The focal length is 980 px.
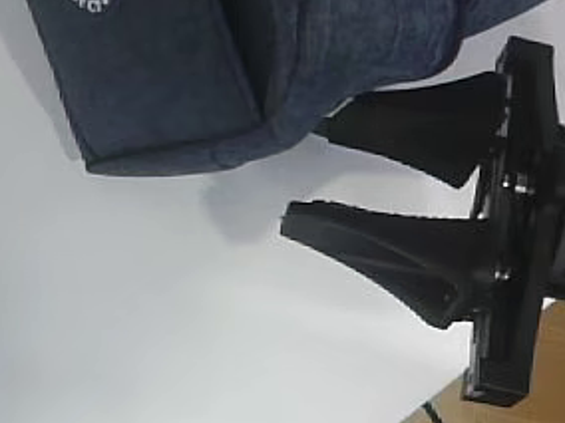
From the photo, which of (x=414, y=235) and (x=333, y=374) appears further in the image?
(x=333, y=374)

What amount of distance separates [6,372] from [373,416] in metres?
0.161

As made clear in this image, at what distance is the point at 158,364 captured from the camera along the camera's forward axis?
390mm

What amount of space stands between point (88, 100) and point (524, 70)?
148 millimetres

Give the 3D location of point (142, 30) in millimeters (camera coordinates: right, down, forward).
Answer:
(-42, -55, 305)

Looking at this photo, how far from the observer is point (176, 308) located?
39.5 centimetres

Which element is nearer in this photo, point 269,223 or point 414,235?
point 414,235

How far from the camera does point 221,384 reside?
15.84 inches

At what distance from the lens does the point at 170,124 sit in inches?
12.46

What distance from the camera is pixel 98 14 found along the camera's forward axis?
319 millimetres

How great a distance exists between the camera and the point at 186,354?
1.299ft

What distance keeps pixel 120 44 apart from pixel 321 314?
0.162 metres

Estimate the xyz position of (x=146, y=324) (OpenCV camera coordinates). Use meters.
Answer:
(-0.053, 0.045, 0.389)

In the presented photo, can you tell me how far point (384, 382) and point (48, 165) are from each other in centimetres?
17.5

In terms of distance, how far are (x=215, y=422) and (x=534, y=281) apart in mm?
173

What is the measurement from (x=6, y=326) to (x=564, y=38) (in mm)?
308

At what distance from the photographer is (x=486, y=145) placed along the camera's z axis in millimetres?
325

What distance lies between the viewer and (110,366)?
382mm

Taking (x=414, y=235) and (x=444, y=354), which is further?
(x=444, y=354)

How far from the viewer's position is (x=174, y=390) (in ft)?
1.289

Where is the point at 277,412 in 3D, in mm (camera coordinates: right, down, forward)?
(-2, 86, 414)
